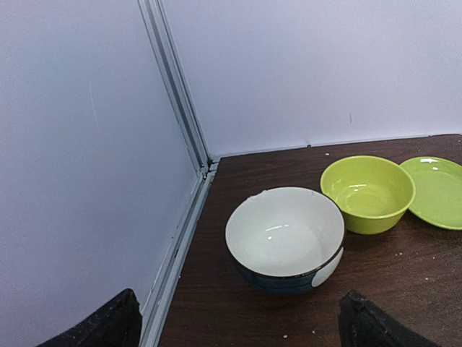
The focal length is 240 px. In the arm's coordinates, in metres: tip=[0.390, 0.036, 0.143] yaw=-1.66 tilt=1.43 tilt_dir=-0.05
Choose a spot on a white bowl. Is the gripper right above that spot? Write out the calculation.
White bowl: pixel (285, 235)
Where the gripper would land: below the picture
Error right in the picture ≈ 0.028 m
Error up in the picture ≈ 0.133 m
Picture right, in the arm's axes = (cos(yaw), sin(yaw)) = (cos(-1.66), sin(-1.66)) = (-0.089, -0.996)
Picture up, in the arm's axes = (-sin(yaw), cos(yaw)) = (0.996, -0.089)
Move = error right · picture right + error up · picture up = 0.028 · (-0.089, -0.996) + 0.133 · (0.996, -0.089) = (0.130, -0.040) m
New position = tip + move = (0.390, 0.036) + (0.130, -0.040) = (0.520, -0.004) m
Length of the move = √(0.130² + (-0.040)²) = 0.136 m
Lined up (within 0.02 m)? 0.136 ≥ 0.02, so no
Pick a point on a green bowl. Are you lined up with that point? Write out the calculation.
Green bowl: pixel (368, 191)
Where the gripper would land: below the picture
Error right in the picture ≈ 0.150 m
Error up in the picture ≈ 0.187 m
Picture right, in the arm's axes = (cos(yaw), sin(yaw)) = (cos(-1.66), sin(-1.66)) = (-0.089, -0.996)
Picture up, in the arm's axes = (-sin(yaw), cos(yaw)) = (0.996, -0.089)
Move = error right · picture right + error up · picture up = 0.150 · (-0.089, -0.996) + 0.187 · (0.996, -0.089) = (0.173, -0.166) m
New position = tip + move = (0.390, 0.036) + (0.173, -0.166) = (0.563, -0.130) m
Length of the move = √(0.173² + (-0.166)²) = 0.240 m
Lined up (within 0.02 m)? 0.240 ≥ 0.02, so no
